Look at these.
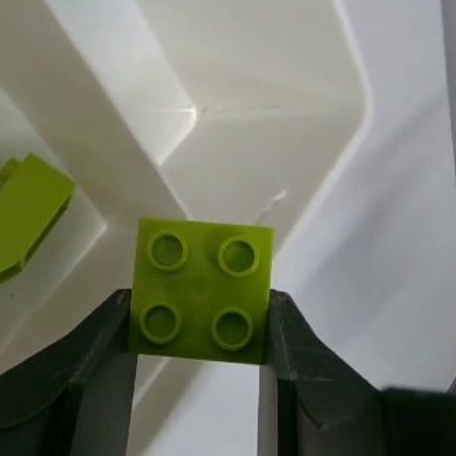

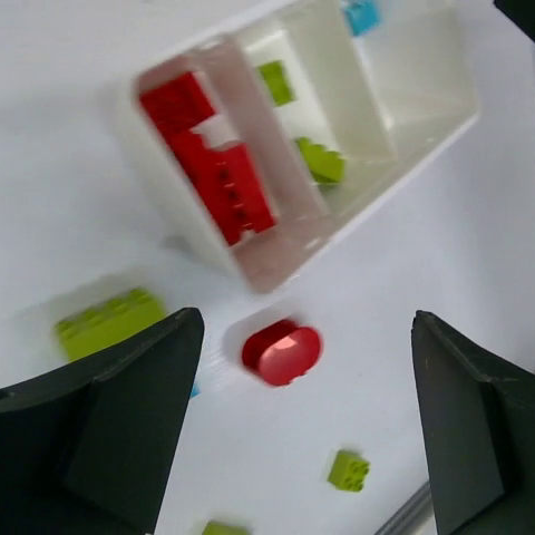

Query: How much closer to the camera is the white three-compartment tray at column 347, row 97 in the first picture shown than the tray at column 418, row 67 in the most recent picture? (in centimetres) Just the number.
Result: 15.4
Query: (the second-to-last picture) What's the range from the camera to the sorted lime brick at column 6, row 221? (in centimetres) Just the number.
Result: 18.3
